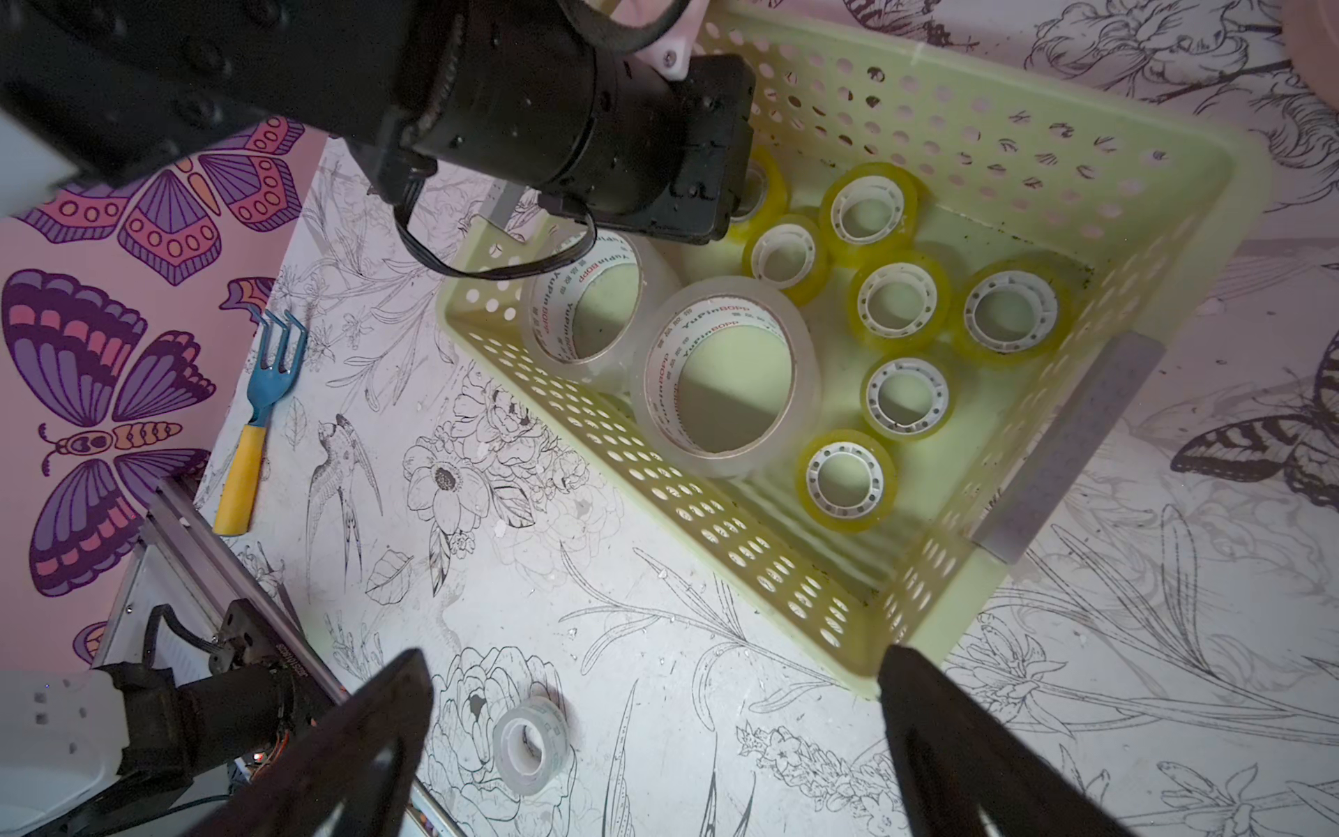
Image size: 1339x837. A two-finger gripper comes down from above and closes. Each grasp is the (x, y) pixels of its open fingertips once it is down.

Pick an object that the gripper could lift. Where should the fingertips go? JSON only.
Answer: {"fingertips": [[513, 687], [559, 797]]}

